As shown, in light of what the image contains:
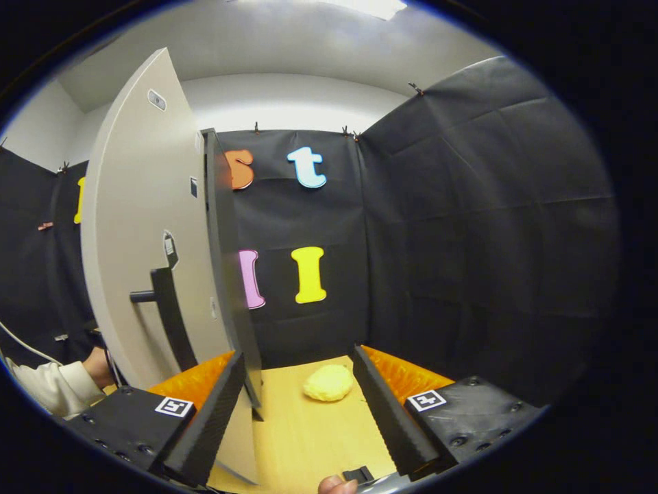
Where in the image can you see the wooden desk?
(293,438)

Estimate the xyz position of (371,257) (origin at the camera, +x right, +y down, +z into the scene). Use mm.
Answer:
(66, 18, 330)

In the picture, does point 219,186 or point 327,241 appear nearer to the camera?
point 219,186

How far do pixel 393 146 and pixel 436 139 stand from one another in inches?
3.19

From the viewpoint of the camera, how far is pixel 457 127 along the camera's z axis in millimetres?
173

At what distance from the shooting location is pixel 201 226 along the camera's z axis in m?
0.109

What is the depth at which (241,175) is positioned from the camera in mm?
282

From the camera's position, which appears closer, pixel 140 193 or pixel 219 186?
pixel 140 193

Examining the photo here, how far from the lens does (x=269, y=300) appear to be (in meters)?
0.287

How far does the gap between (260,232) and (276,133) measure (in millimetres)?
191

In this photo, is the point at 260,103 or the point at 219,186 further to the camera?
the point at 260,103

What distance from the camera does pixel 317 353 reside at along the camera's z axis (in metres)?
0.305

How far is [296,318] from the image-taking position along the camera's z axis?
0.298m

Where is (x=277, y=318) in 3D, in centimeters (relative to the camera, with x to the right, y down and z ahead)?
(-7.0, 11.5, 29.0)

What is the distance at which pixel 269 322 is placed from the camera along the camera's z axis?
0.936 ft

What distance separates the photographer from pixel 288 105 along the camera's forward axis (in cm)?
33.0

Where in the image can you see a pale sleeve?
(49,383)

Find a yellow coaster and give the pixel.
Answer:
[328,382]

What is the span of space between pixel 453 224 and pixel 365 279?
0.560 feet

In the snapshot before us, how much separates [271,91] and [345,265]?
0.399 m
